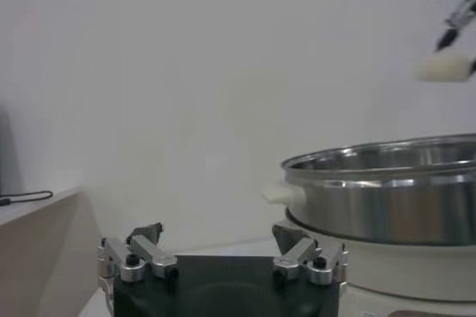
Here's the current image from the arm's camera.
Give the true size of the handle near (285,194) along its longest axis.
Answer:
2.3 in.
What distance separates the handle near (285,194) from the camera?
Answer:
13.9 in.
